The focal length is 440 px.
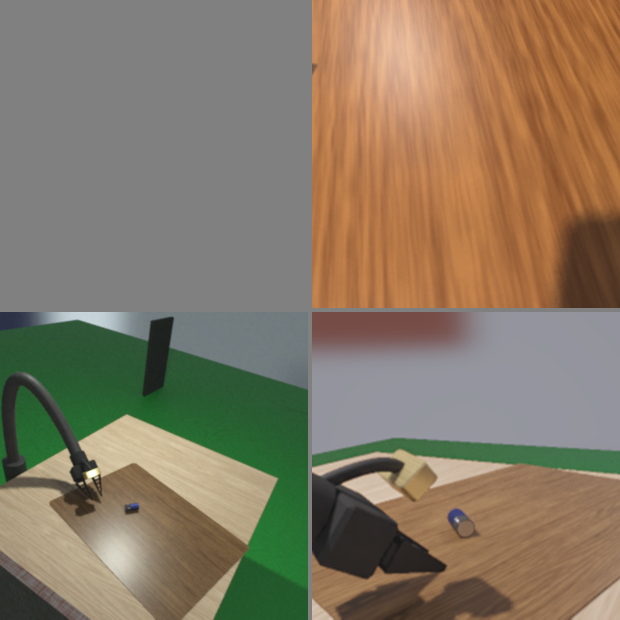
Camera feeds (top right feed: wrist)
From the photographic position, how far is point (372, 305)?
0.372 feet

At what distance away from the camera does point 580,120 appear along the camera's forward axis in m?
0.14

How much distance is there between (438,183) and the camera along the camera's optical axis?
0.13 m

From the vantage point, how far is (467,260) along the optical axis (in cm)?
11.8

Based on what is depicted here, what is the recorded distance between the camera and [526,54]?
0.532 ft

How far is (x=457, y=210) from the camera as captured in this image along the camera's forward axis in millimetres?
127

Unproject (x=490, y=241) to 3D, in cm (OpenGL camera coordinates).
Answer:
(0.7, -2.4, -12.0)

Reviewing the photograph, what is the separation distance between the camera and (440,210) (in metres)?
0.13

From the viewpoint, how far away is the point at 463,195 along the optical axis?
0.424ft

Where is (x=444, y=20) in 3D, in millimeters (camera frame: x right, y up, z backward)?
(-9, 55, -179)

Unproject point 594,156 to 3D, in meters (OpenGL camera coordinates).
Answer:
(0.039, -0.001, -0.133)

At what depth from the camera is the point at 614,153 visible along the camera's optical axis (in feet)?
0.44
